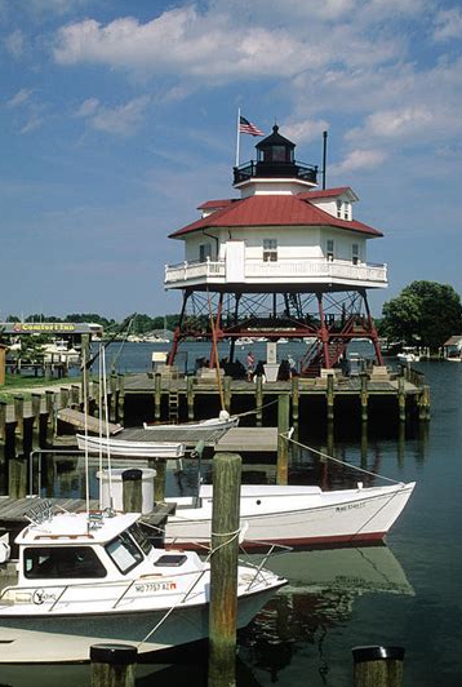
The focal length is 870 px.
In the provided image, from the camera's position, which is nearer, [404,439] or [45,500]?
[45,500]

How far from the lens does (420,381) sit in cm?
5153

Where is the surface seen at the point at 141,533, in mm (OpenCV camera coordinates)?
(-1690, 3579, 16540)

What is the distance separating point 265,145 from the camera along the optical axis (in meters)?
57.6

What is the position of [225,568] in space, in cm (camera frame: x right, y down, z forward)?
(-9, 361, 1414)

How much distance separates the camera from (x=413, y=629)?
1760cm

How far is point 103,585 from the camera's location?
593 inches

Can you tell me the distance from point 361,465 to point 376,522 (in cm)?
1398

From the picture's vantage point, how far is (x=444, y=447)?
41582mm

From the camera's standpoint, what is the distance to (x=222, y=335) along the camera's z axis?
52.3 meters

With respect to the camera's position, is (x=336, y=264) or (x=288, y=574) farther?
(x=336, y=264)

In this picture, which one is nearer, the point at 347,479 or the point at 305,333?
the point at 347,479

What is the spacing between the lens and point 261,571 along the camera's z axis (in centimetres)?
1632

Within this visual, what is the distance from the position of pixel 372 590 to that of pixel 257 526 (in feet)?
11.1

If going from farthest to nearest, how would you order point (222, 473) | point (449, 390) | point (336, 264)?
point (449, 390) > point (336, 264) > point (222, 473)

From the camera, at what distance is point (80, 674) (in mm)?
15172

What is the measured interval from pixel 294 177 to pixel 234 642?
46.3m

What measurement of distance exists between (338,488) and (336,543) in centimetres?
832

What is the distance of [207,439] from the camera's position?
3167 cm

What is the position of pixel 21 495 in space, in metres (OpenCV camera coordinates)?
(-5.51, 3.98, 23.01)

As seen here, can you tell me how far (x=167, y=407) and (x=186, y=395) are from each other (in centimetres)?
223

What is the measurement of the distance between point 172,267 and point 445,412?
2033cm

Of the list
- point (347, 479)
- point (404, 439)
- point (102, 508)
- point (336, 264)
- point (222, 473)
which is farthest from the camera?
point (336, 264)
